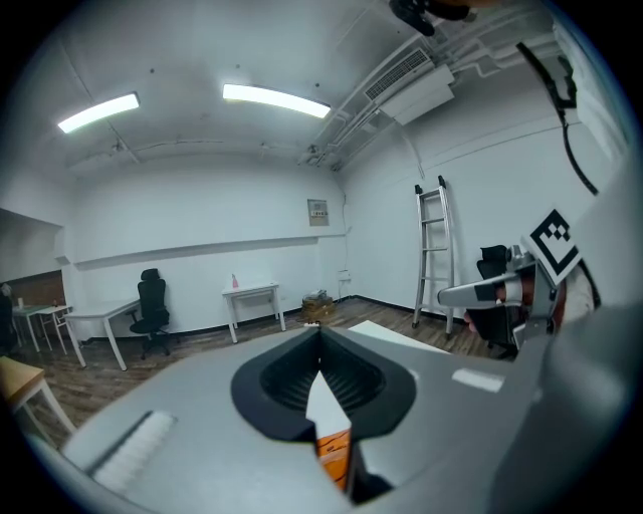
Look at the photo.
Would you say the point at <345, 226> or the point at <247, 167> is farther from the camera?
The point at <345, 226>
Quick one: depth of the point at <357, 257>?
2.83 m
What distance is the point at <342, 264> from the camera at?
2.98 m
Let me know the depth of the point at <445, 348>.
1.06 m
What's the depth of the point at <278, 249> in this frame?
2.47 m
